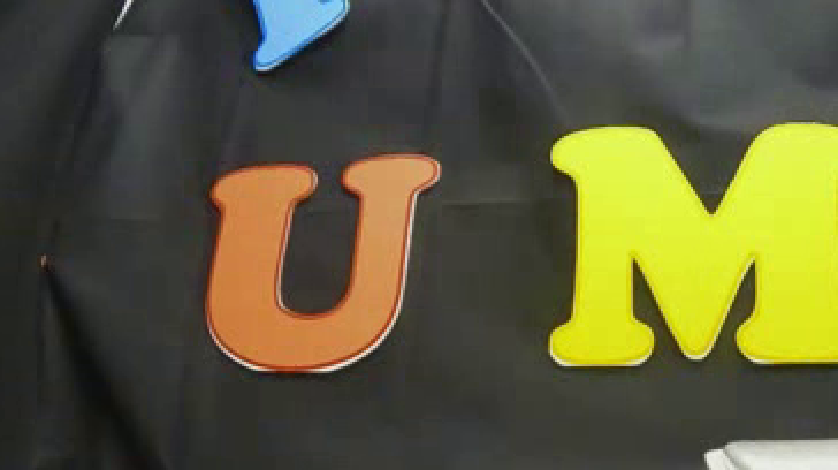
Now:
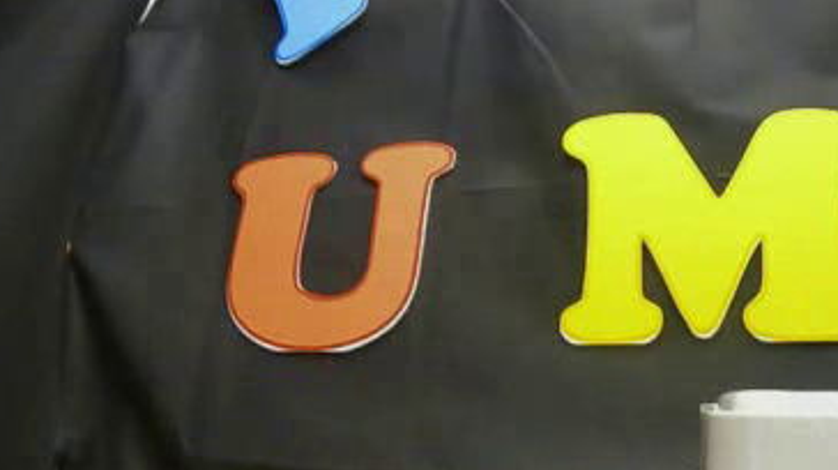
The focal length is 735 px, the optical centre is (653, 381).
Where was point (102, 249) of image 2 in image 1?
[80, 265]
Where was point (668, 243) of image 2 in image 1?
[660, 261]
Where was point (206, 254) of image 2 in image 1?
[184, 270]
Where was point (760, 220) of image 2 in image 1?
[754, 238]
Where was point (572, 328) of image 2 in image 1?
[561, 349]
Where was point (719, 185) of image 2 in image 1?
[712, 201]
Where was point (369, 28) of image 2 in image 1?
[350, 35]
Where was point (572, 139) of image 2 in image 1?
[560, 153]
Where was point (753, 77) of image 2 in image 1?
[747, 89]
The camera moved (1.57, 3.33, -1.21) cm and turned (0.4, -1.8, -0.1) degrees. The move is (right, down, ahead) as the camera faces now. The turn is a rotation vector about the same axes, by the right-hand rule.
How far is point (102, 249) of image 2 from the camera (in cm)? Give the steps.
Same point in image 1: (80, 265)
Lens distortion: too large to triangulate
Depth by eye ≈ 79.2 cm
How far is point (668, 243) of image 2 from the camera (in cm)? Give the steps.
Same point in image 1: (660, 261)
Lens distortion: too large to triangulate
Depth by eye ≈ 85.5 cm
